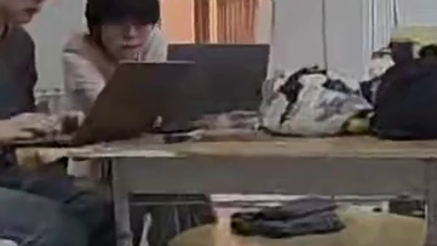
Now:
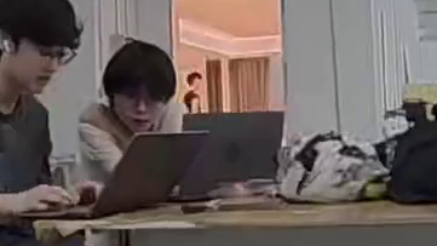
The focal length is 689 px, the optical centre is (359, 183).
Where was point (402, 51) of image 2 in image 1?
out of view
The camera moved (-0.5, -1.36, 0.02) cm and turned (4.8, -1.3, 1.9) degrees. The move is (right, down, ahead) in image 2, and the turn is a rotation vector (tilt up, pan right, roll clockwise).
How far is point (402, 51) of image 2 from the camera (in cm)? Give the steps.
Match in image 1: out of view, so can't triangulate
Depth by eye ≈ 746.3 cm
